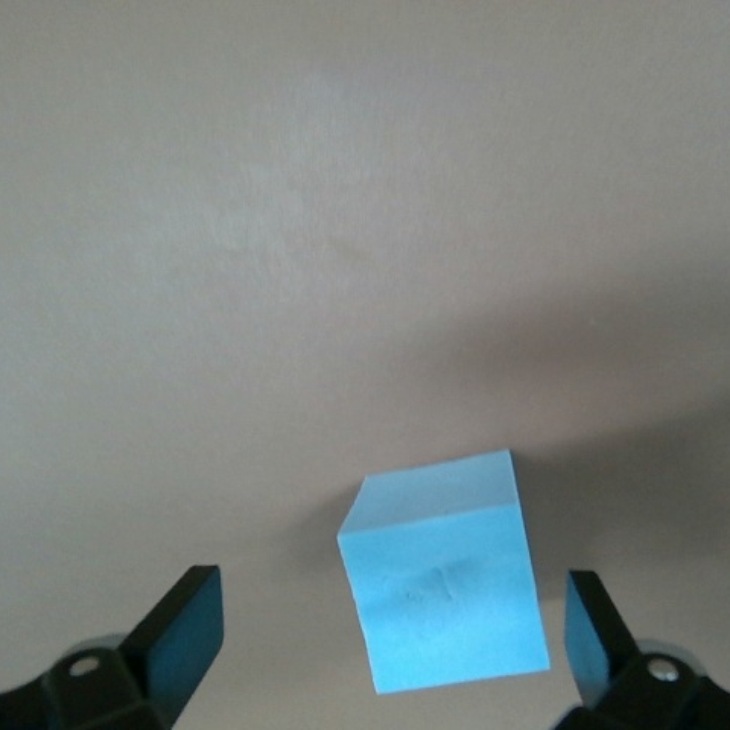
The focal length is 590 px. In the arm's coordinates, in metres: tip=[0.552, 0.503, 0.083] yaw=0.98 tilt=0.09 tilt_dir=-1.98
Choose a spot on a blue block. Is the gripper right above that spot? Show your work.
Blue block: at (443, 589)
Where the gripper would land: (406, 554)
Offset right in the picture ≈ 0.011 m
Offset up in the picture ≈ -0.012 m
Picture right, in the arm's axes = (cos(yaw), sin(yaw)) = (cos(0.98), sin(0.98)) = (0.557, 0.830)
Picture up, in the arm's axes = (-sin(yaw), cos(yaw)) = (-0.830, 0.557)
Move = offset right × picture right + offset up × picture up = 0.011 × (0.557, 0.830) + (-0.012) × (-0.830, 0.557) = (0.016, 0.002) m
New position = tip + move = (0.552, 0.503) + (0.016, 0.002) = (0.568, 0.505) m
Distance to move = √(0.016² + 0.002²) = 0.016 m
Lined up (within 0.02 m)? 0.016 < 0.02, so yes
